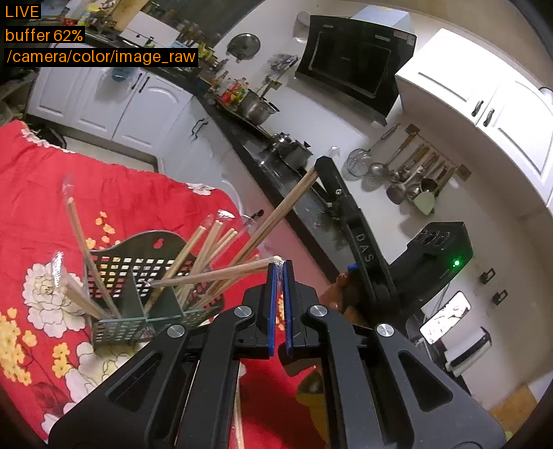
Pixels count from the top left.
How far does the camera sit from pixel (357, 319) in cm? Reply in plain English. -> Roughly 15.4 cm from the viewpoint.
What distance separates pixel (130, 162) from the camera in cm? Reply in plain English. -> That's 130.8 cm.
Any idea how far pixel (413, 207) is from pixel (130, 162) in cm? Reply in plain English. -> They're about 187.3 cm apart.
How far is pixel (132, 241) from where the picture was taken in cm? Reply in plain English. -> It's roughly 18.5 cm from the lens.
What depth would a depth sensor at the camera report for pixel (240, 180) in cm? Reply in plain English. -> 79.0 cm or so.
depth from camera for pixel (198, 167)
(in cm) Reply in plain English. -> 101.1 cm or so.
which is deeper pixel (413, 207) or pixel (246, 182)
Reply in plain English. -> Pixel (413, 207) is the more distant one.
